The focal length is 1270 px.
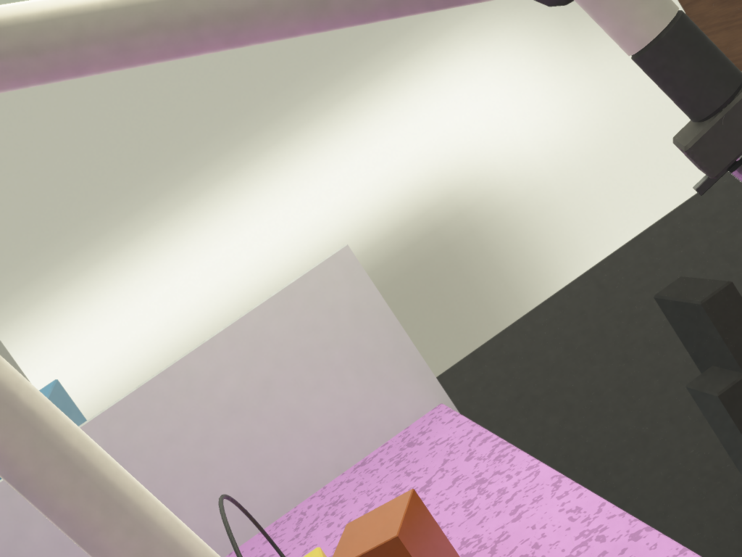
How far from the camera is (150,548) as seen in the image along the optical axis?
23.89 inches

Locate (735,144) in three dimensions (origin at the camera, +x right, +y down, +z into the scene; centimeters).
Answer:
(22.2, -8.1, 77.4)

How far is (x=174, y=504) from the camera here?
1425 millimetres

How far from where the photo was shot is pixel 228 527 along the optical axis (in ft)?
3.01

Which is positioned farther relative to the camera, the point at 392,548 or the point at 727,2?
the point at 727,2

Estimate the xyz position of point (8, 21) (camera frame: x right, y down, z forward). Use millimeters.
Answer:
(-174, -124, 611)

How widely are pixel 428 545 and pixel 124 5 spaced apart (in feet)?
1.60

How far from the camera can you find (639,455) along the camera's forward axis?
3.37 m

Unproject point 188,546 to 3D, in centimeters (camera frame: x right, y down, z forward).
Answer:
(-8.9, 13.0, 61.8)

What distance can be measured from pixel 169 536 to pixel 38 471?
7.0cm

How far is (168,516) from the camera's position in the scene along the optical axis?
0.62 m

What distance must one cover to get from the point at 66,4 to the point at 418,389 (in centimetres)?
90.8

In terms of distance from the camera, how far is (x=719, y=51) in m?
0.77

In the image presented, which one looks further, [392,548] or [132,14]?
[392,548]

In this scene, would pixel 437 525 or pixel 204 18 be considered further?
pixel 437 525

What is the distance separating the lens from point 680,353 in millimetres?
3880

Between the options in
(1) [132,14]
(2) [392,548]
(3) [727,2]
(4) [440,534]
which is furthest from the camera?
(3) [727,2]

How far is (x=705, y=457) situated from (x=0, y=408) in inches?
107.99

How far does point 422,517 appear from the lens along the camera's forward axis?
965mm

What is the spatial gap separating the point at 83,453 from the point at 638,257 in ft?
15.56

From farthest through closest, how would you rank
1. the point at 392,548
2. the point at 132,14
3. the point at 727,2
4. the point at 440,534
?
the point at 727,2, the point at 440,534, the point at 392,548, the point at 132,14

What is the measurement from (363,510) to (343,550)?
1.125 feet

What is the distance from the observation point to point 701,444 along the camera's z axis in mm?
3196
